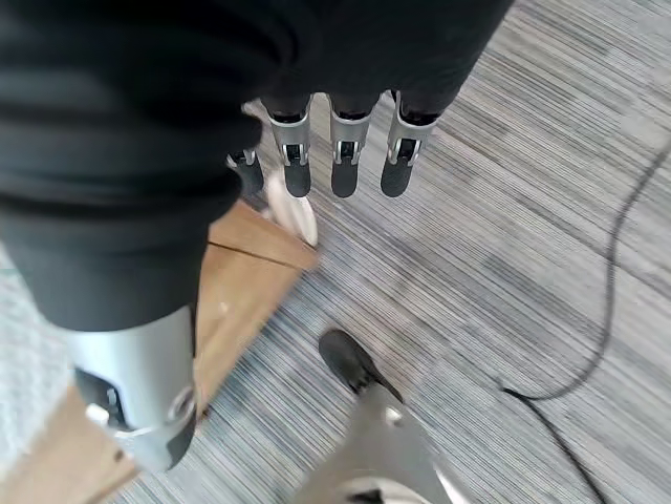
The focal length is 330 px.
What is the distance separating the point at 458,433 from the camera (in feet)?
1.806

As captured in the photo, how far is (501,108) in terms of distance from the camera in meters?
0.580

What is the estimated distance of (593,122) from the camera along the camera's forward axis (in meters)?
0.554

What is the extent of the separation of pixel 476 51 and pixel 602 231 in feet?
2.077

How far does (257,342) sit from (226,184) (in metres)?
0.582

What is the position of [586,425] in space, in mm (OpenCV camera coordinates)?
(425, 252, 525)

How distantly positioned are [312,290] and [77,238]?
1.836ft

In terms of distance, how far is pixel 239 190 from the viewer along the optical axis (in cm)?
6.6

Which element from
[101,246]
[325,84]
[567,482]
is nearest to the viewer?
[101,246]

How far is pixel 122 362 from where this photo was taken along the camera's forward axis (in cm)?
5.9

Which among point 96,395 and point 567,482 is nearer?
point 96,395

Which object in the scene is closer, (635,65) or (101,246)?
(101,246)

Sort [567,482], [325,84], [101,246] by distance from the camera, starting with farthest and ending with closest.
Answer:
[567,482], [325,84], [101,246]

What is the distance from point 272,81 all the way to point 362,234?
0.544 meters

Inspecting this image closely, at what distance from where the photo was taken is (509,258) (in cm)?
56.0

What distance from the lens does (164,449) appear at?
7.3 cm

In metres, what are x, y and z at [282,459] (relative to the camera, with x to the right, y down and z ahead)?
(-0.066, 0.337, 0.583)

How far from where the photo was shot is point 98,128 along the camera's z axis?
0.042 metres

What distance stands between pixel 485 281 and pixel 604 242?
19.7 centimetres

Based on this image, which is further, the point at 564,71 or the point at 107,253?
the point at 564,71

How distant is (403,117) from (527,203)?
0.540m

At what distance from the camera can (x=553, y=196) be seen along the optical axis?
557mm

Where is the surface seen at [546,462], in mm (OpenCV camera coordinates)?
(364, 313, 530)
